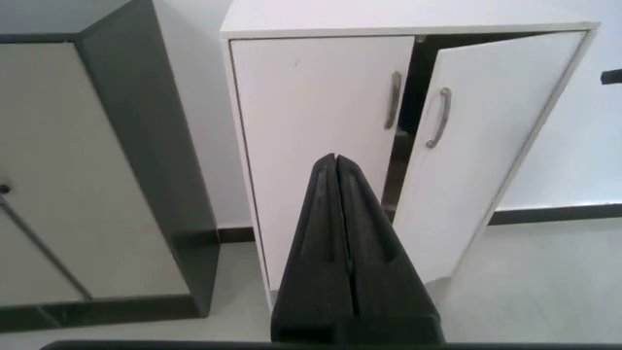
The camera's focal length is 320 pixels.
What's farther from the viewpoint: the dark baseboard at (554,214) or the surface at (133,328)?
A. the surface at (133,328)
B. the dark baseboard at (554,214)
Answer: B
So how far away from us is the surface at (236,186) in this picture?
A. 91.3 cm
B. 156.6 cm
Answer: A
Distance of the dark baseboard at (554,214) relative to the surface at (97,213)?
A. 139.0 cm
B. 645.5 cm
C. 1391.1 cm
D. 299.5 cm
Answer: A
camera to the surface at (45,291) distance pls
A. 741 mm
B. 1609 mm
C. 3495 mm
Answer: A
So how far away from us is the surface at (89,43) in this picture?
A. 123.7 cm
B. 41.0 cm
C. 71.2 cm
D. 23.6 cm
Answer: B
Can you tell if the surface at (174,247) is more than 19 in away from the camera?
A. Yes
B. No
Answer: A
